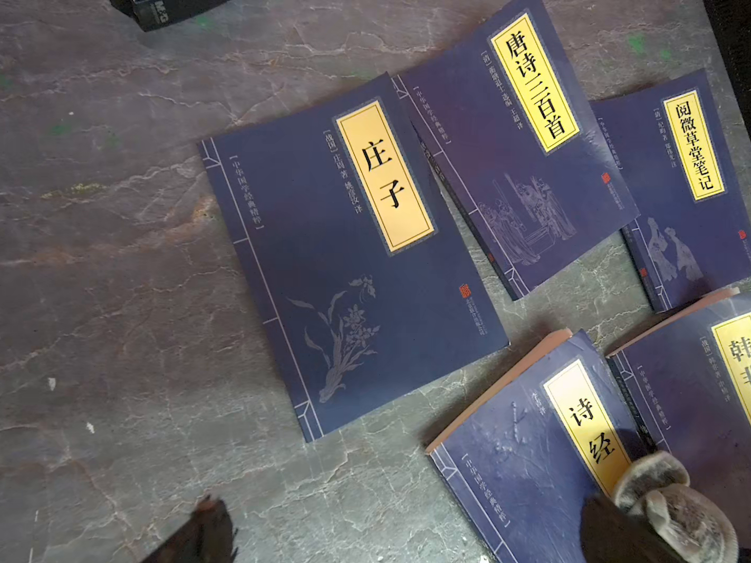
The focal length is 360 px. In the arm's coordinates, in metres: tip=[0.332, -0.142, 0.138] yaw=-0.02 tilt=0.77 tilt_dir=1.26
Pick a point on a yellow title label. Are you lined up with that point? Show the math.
Yellow title label: pixel (387, 185)
Going straight down, the gripper lands at: (349, 460)
Gap right in the picture: about 0.015 m
Gap up in the picture: about 0.159 m
Picture right, in the arm's axes = (cos(yaw), sin(yaw)) = (cos(-0.02), sin(-0.02)) = (1.000, -0.020)
Picture up, in the arm's axes = (-sin(yaw), cos(yaw)) = (0.020, 1.000)
Move = gap right * picture right + gap up * picture up = 0.015 * (1.000, -0.020) + 0.159 * (0.020, 1.000) = (0.018, 0.159) m
Target = tip + move = (0.332, -0.142) + (0.018, 0.159) = (0.350, 0.017) m
Distance to move = sqrt(0.018^2 + 0.159^2) = 0.160 m
Lined up (within 0.02 m)? 0.160 >= 0.02, so no
